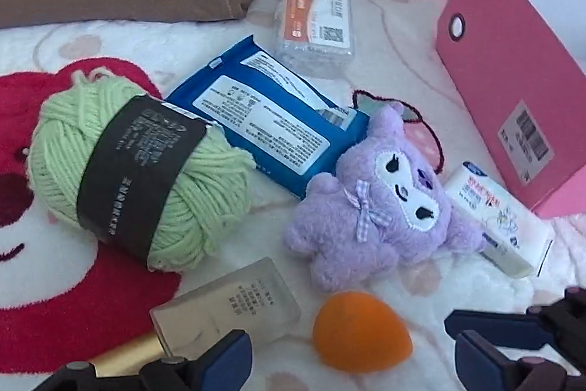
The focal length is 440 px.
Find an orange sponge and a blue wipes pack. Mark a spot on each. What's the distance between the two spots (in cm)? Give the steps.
Orange sponge: pixel (361, 332), depth ≈ 20.2 cm
Blue wipes pack: pixel (265, 122), depth ≈ 25.1 cm
Gap across the image ≈ 12.6 cm
Depth gap = 25.1 − 20.2 = 4.9 cm
Distance = √(gap across the image² + depth gap²) = √(12.6² + 4.9²) = 13.5 cm
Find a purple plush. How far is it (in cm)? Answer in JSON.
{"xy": [381, 209], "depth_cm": 22.9}
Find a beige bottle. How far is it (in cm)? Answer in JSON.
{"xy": [230, 314], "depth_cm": 18.7}
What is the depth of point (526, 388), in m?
0.08
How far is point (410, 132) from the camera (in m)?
0.31
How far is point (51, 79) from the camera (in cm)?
23.6
